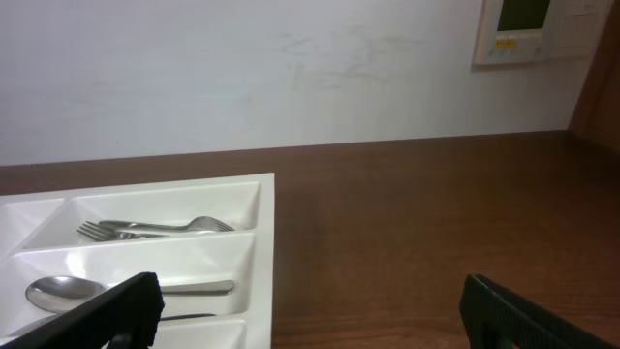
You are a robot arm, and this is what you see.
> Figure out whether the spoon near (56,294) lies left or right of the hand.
Left.
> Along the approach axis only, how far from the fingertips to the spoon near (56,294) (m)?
About 0.149 m.
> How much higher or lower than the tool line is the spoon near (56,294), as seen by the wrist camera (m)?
0.157 m down.
